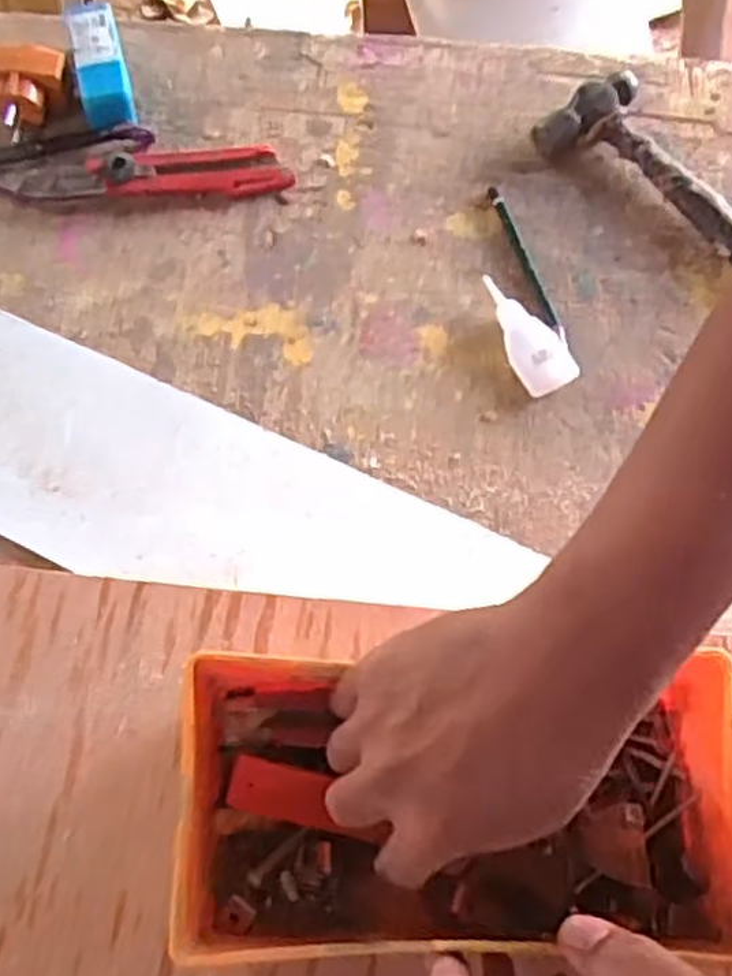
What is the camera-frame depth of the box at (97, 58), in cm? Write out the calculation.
Edge pixels: (87, 4), (112, 129)
True size across the line of sight ≈ 8.9 cm
Size in pixels = √((112 − 87)² + (129 − 4)²) = 127 px
Focal length ≈ 920 px
Distance from the camera = focal length × true size / size in pixels = 920 × 8.9 / 127 = 64.5 cm
